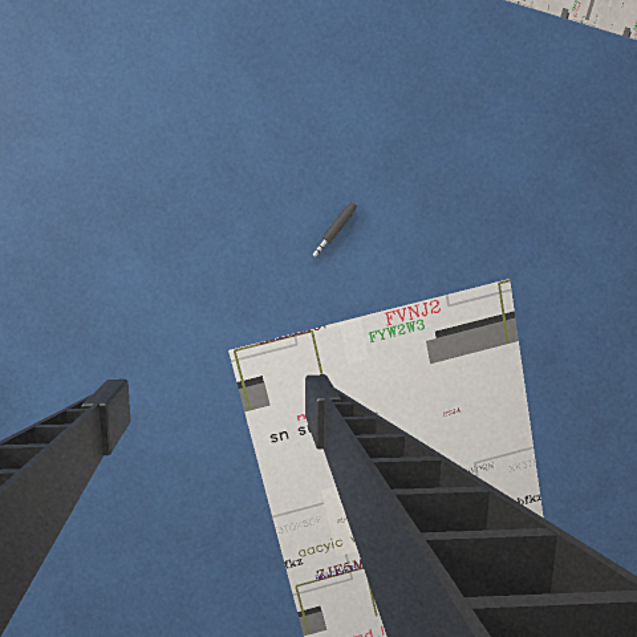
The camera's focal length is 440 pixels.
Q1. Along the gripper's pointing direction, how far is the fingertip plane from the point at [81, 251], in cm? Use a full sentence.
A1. Counting only the direction the gripper points, the point at [81, 251] is ahead of the jaw tips by 15.2 centimetres.

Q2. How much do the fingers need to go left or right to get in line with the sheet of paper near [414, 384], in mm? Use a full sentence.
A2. The lateral move that lines the hand up with the sheet of paper near [414, 384] is 136 millimetres to the right.

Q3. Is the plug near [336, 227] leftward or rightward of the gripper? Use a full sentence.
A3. The side of the gripper that the plug near [336, 227] is on is the right.

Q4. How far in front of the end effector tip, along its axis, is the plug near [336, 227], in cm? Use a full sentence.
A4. The forward distance from the fingertips along the gripper's pointing direction to the plug near [336, 227] is 15.1 centimetres.

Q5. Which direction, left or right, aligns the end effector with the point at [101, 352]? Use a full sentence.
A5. Relative to my fingers, the point at [101, 352] is on my left.

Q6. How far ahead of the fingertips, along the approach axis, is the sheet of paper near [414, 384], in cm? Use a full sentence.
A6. The sheet of paper near [414, 384] lies ahead of the gripper tips, along the gripper axis, by 15.9 centimetres.

